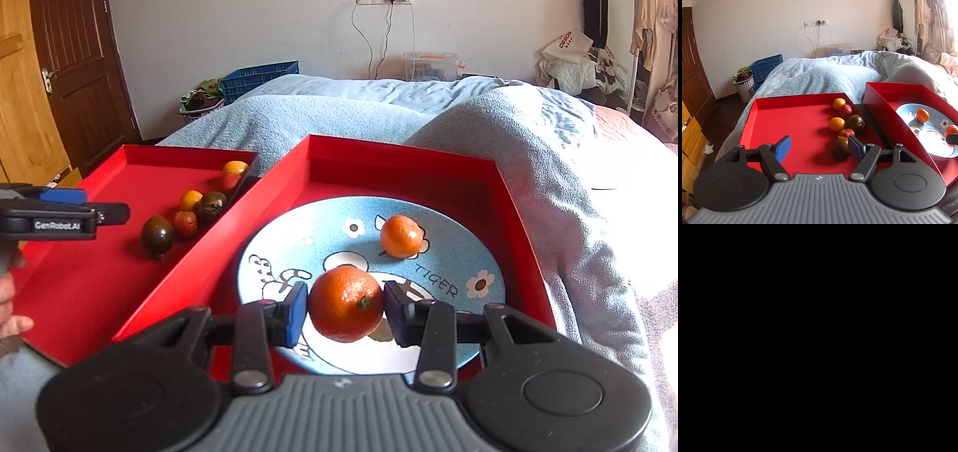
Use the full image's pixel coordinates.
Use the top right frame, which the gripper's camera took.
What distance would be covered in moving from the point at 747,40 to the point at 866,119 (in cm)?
204.3

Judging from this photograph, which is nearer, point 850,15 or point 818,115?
point 818,115

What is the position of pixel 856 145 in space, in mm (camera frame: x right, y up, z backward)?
(34, -35, -114)

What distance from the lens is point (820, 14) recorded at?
5.070ft

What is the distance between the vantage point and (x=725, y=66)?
1.657m

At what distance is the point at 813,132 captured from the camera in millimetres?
259

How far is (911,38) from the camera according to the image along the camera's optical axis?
5.228 ft

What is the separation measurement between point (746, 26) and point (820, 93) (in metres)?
1.915

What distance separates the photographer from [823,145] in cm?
23.0

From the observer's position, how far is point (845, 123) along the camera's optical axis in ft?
0.859

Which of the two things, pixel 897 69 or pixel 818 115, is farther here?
pixel 897 69

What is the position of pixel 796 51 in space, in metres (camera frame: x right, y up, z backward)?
(-0.353, 0.868, -1.803)

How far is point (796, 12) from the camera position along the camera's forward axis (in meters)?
1.480

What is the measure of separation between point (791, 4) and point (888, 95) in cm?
189.9

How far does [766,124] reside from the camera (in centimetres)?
27.1

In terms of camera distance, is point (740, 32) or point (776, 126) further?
point (740, 32)

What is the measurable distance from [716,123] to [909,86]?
6.814 feet
